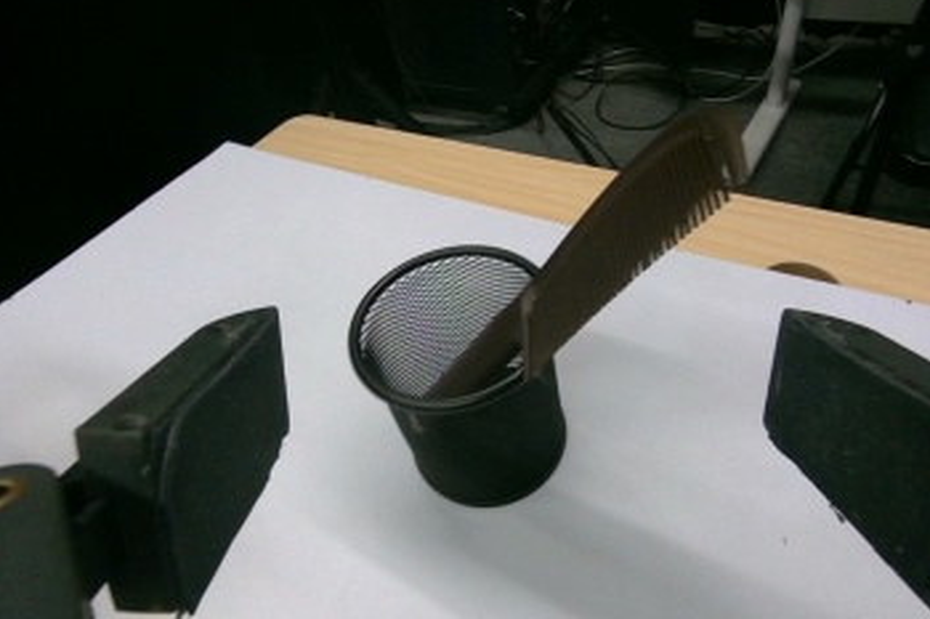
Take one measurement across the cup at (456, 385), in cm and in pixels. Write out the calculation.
Real size: about 12.6 cm
Opposite edges: (431, 254), (480, 507)
Size in the image = sqrt((480 - 431)^2 + (507 - 254)^2) = 258 px
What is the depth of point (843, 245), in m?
0.39
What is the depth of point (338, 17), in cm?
141.5
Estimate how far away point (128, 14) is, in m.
1.16
